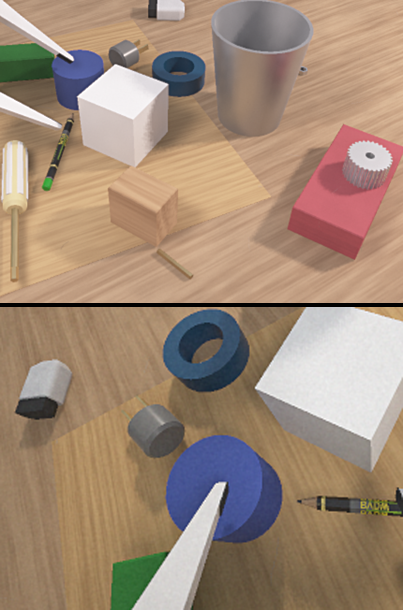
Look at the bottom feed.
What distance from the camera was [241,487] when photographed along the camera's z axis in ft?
0.507

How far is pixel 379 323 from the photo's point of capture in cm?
12.4

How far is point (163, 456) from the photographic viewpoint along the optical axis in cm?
22.6

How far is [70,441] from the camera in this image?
266mm
